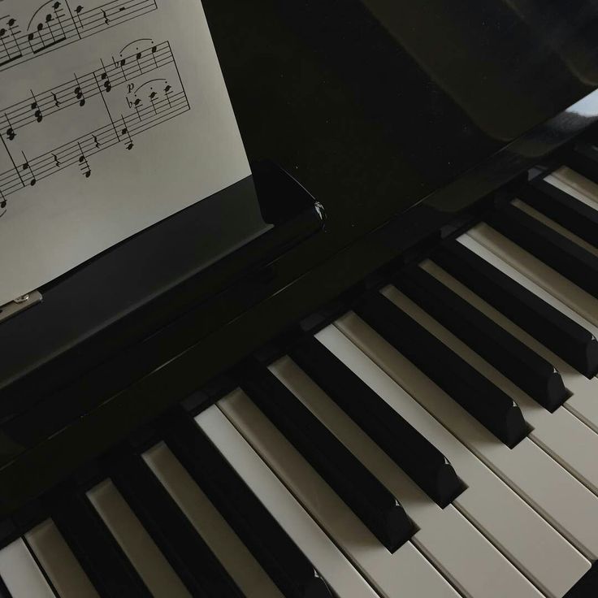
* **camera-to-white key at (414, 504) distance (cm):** 42.1
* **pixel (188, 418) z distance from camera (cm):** 44.0
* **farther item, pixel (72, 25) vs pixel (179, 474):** pixel (179, 474)
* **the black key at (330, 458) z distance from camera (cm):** 42.7
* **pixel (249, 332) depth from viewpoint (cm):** 44.0
